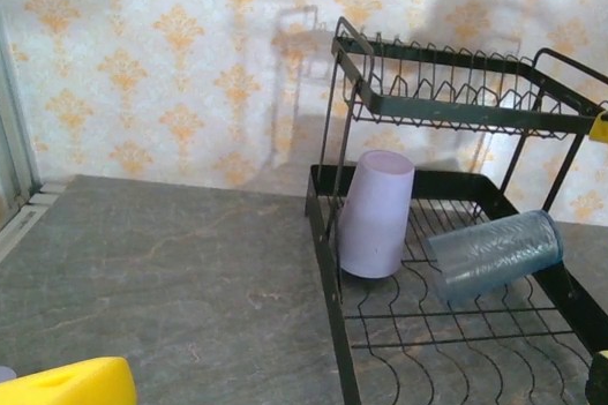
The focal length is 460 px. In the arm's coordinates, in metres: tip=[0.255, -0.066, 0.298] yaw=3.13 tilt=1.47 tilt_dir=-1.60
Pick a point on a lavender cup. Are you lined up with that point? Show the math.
Lavender cup: at (375, 214)
Spot straight below the gripper: below the image
Error right in the image ~ 0.043 m
Error up in the image ~ 0.345 m
Image right, in the arm's axes = (cos(yaw), sin(yaw)) = (cos(3.13), sin(3.13)) = (-1.000, 0.012)
Image up, in the arm's axes = (-sin(yaw), cos(yaw)) = (-0.012, -1.000)
Move = error right * image right + error up * image up = 0.043 * (-1.000, 0.012) + 0.345 * (-0.012, -1.000) = (-0.047, -0.344) m
Goal = tip + move = (0.255, -0.066) + (-0.047, -0.344) = (0.208, -0.410) m
Distance to move = sqrt((-0.047)**2 + (-0.344)**2) = 0.347 m
Lined up (within 0.02 m)? 0.347 >= 0.02, so no
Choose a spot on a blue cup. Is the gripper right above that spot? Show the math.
Blue cup: at (496, 255)
Spot straight below the gripper: below the image
Error right in the image ~ 0.183 m
Error up in the image ~ 0.338 m
Image right, in the arm's axes = (cos(yaw), sin(yaw)) = (cos(3.13), sin(3.13)) = (-1.000, 0.012)
Image up, in the arm's axes = (-sin(yaw), cos(yaw)) = (-0.012, -1.000)
Move = error right * image right + error up * image up = 0.183 * (-1.000, 0.012) + 0.338 * (-0.012, -1.000) = (-0.187, -0.336) m
Goal = tip + move = (0.255, -0.066) + (-0.187, -0.336) = (0.068, -0.402) m
Distance to move = sqrt((-0.187)**2 + (-0.336)**2) = 0.385 m
Lined up (within 0.02 m)? 0.385 >= 0.02, so no
